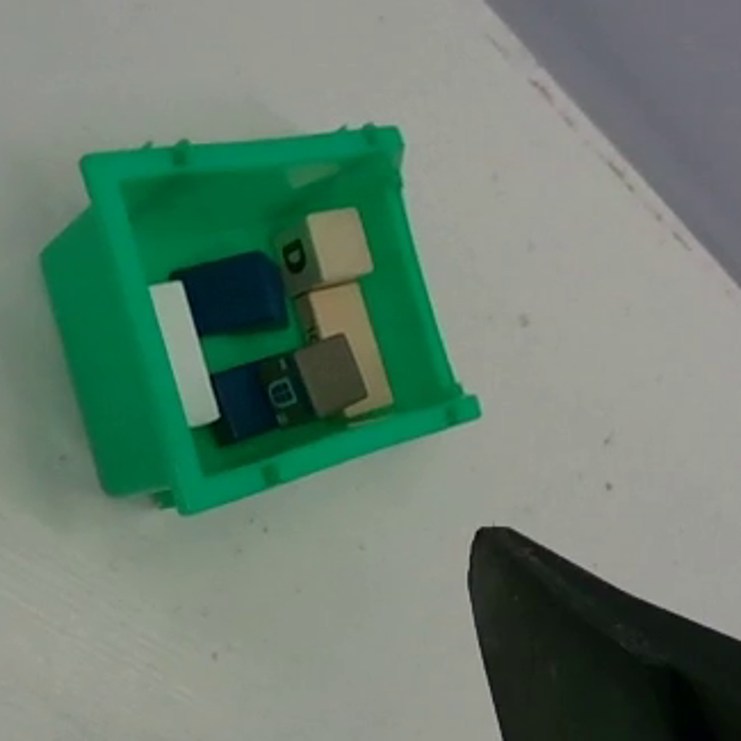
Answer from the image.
Sorting detections by x descending, would the blue block at (235, 292) come after or before an object sitting exactly at the image centre?
(a) before
(b) after
(b) after
Would a sticker reading 'bigger of the pair' be misplaced if it went on the green plastic bin at (178, 206) rather than the blue block at (235, 292)?
(a) no
(b) yes
(a) no
If the blue block at (235, 292) were shoved to the right across the picture, would it head toward the edge or the middle?
(a) the middle
(b) the edge
(a) the middle
